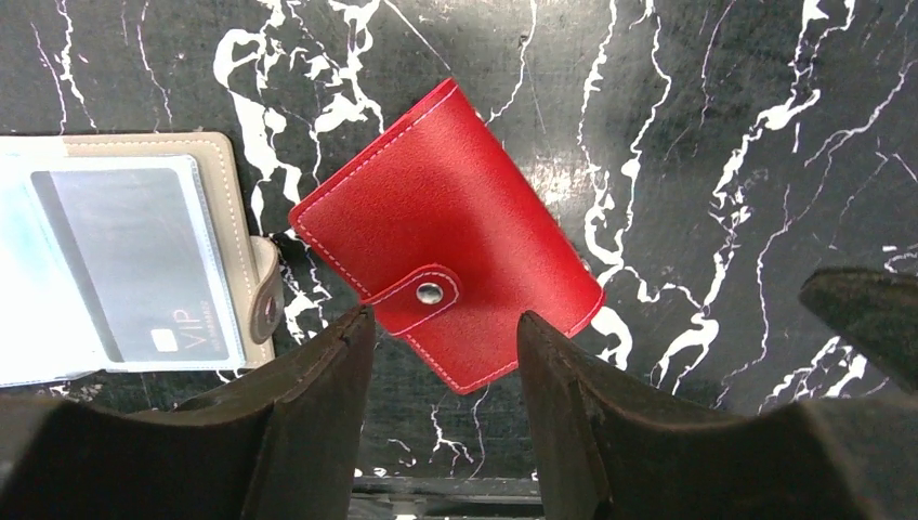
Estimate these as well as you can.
Were the snap strap seen at (422,296) swapped with the tan wallet seen at (141,272), would the snap strap seen at (422,296) move toward the right side of the frame?
[A] no
[B] yes
[A]

If a line-scan sensor read this frame column by column starting from the right edge, which would it capture first, the tan wallet seen at (141,272) or the snap strap seen at (422,296)?
[A] the tan wallet
[B] the snap strap
[B]

